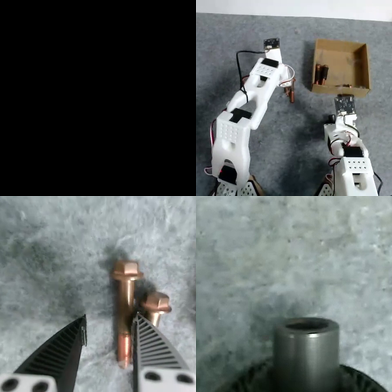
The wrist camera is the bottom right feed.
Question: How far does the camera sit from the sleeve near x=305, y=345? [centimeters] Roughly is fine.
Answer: Roughly 11 centimetres.

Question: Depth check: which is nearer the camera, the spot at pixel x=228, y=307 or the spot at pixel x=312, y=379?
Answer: The spot at pixel x=312, y=379.

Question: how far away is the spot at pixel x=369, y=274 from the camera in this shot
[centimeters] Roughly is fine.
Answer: Roughly 15 centimetres.

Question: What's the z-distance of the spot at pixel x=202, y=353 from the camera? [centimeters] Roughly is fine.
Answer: Roughly 14 centimetres.

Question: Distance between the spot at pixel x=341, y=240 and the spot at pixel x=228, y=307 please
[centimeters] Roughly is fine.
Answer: Roughly 5 centimetres.

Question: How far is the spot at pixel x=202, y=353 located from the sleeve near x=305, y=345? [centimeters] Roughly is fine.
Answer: Roughly 5 centimetres.

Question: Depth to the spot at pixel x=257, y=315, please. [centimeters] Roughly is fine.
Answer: Roughly 15 centimetres.

